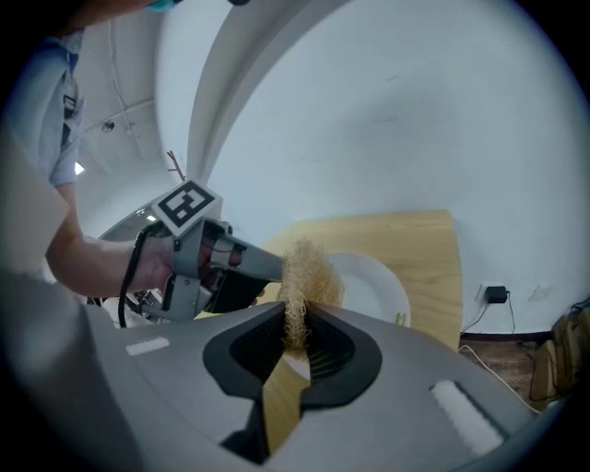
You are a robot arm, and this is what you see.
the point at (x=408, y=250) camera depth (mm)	206
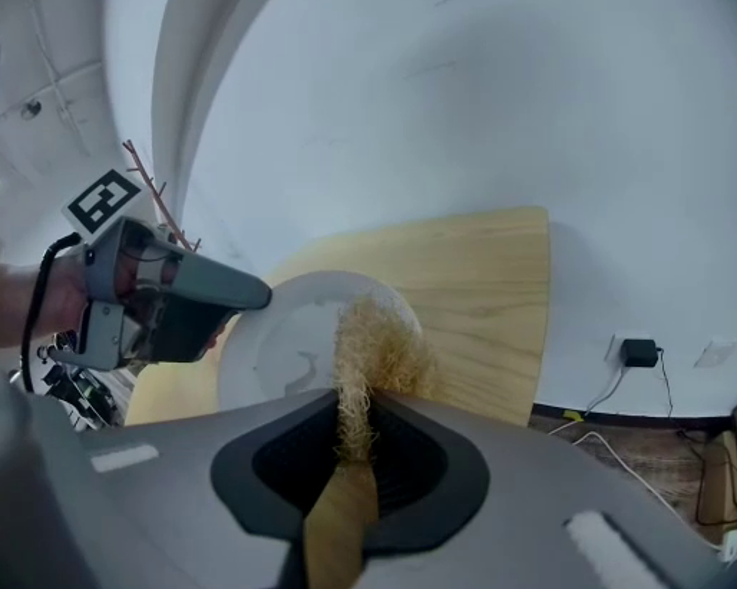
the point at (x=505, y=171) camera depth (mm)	257
